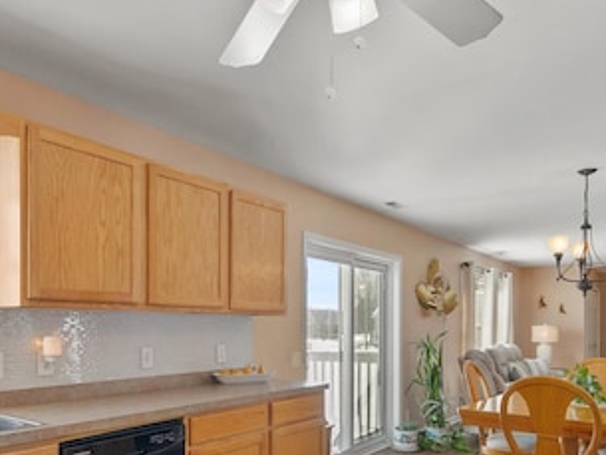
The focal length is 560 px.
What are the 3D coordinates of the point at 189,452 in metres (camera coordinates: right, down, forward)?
(-0.53, 1.05, 2.43)

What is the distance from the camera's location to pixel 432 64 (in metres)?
2.63

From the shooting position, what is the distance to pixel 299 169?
416cm

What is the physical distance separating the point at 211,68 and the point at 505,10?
1.21 meters

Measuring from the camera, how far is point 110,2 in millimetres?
2155

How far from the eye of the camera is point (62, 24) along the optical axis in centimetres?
228

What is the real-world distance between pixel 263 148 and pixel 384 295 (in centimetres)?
283

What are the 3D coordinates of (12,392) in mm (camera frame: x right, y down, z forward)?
(-1323, 748, 2358)

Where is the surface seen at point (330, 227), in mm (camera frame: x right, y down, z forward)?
(218, 37, 4891)

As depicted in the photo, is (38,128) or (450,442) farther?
(450,442)

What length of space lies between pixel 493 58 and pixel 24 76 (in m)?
2.09

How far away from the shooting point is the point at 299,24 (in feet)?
7.59

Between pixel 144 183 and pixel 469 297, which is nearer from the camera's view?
pixel 144 183

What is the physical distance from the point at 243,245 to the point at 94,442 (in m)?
1.61

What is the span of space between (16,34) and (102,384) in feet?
5.32

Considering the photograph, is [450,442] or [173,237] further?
[450,442]

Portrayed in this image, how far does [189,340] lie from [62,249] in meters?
1.18

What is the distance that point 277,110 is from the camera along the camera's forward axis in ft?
10.2

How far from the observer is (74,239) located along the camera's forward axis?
2.44 m

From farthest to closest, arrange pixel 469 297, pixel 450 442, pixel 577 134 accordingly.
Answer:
pixel 469 297
pixel 450 442
pixel 577 134

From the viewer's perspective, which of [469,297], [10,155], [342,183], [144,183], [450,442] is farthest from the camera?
[469,297]

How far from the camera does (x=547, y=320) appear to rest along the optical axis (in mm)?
10335

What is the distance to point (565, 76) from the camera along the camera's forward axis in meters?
2.79
